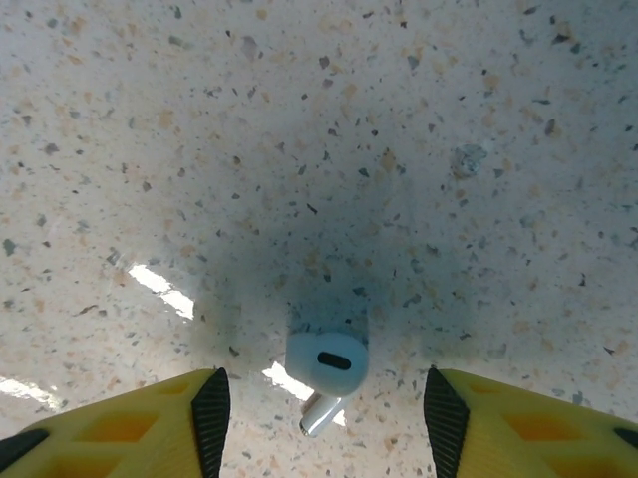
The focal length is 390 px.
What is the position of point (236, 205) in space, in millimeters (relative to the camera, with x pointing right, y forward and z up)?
(-20, 95, 9)

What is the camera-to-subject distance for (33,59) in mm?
89

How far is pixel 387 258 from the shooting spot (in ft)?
0.319

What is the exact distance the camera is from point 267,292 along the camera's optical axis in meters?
0.100

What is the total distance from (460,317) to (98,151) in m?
0.099

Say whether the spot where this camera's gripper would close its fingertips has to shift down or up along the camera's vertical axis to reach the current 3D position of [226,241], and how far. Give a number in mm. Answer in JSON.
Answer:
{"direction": "up", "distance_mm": 35}

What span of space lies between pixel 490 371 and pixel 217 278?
76mm

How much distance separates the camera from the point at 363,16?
0.085 metres

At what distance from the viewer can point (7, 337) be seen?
0.105 m

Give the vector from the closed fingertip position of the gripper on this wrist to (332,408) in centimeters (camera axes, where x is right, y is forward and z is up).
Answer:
(0.2, 1.0, -0.9)

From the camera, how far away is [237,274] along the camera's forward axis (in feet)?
0.326

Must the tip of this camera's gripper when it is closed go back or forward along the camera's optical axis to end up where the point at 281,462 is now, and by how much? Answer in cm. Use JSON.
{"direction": "forward", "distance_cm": 1.9}

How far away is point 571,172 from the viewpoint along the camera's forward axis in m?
0.091

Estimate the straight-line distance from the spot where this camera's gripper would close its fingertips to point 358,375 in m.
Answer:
0.009

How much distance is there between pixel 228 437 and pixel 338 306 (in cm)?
5.1

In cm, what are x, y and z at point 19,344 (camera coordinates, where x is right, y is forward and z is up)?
(-8.2, 10.5, -2.8)

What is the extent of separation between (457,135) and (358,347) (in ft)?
0.180

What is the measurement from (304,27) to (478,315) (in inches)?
3.19

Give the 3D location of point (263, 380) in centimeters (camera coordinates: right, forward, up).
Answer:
(-1.5, 10.6, -3.8)

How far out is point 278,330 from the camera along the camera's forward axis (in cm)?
10.2

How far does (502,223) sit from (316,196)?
0.150ft

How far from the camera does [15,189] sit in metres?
0.096
